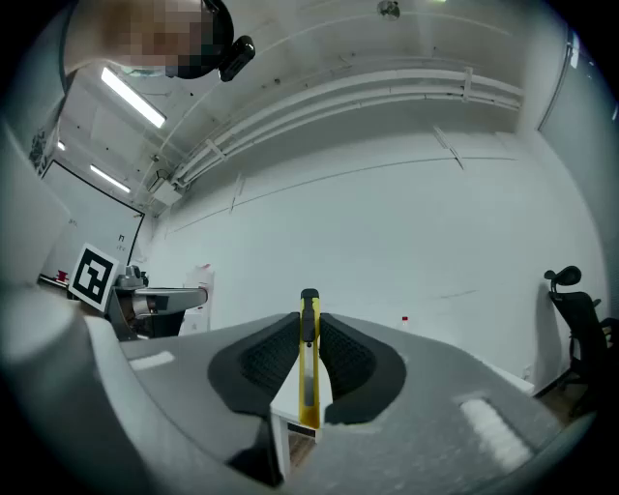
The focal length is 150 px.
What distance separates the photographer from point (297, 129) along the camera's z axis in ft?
5.746

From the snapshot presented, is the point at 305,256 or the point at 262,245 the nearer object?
the point at 305,256

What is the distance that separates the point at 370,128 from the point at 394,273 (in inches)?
61.73

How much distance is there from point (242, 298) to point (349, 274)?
3.007ft

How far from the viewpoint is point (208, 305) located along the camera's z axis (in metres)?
1.263

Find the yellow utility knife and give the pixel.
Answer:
(307,372)

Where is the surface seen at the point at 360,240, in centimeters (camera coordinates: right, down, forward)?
(33.8, -2.8, 95.4)

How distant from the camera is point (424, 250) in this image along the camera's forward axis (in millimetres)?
771

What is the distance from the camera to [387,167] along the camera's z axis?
1.050m

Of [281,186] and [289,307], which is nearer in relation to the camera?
[289,307]

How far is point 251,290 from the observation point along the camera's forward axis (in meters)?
1.144

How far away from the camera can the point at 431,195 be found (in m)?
0.844

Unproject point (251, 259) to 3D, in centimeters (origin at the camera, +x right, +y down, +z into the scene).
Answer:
(-51.8, 13.6, 125.0)

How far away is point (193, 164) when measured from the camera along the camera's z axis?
1.753 meters

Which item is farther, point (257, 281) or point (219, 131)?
point (219, 131)

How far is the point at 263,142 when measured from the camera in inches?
76.44

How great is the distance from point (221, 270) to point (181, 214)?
2.164 metres

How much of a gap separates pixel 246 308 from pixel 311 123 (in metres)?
2.364
